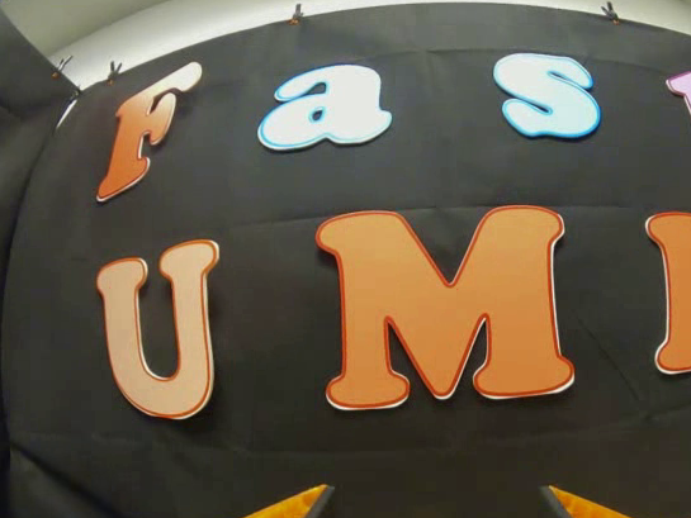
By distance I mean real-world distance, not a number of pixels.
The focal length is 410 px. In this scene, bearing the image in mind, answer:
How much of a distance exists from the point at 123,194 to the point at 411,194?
2.059 ft

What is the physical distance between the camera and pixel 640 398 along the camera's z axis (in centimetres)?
49.6

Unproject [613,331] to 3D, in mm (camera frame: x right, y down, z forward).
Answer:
(429, 120, 543)

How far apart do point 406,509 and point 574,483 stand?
29.5cm

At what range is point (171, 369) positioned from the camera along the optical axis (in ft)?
2.191

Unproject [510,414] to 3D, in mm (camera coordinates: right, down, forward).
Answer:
(253, 274, 550)

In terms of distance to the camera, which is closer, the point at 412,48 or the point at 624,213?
the point at 624,213

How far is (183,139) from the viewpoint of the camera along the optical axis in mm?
809

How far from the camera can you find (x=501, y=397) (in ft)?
1.806

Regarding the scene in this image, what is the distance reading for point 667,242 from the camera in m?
0.559

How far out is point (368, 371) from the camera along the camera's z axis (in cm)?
59.9

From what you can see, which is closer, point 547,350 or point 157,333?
point 547,350

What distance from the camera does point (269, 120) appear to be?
761 mm

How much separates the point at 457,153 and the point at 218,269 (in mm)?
466

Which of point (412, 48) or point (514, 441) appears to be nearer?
point (514, 441)

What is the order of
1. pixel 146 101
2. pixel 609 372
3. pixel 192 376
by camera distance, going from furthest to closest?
pixel 146 101, pixel 192 376, pixel 609 372

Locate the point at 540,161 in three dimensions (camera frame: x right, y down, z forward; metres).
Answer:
(0.330, -0.210, 0.643)

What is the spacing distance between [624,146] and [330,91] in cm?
57.6

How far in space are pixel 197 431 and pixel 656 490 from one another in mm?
844

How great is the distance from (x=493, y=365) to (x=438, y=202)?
31.1 centimetres

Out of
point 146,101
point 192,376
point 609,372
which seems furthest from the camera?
point 146,101

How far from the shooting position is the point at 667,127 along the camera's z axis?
2.005ft

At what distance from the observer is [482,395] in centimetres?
56.5
